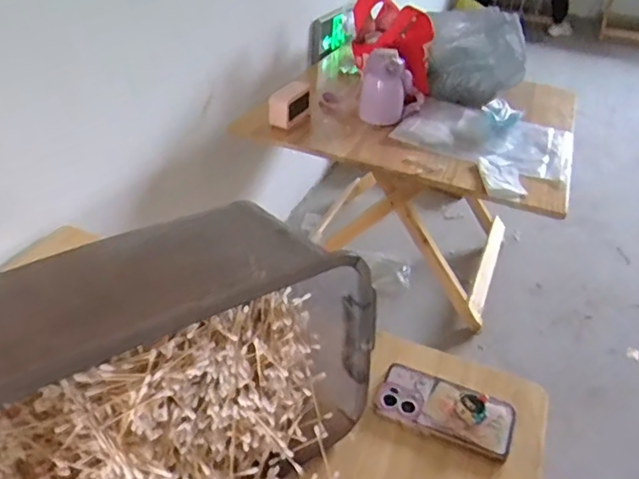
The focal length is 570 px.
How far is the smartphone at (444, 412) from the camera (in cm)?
68.6
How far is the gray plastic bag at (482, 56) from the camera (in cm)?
163.3
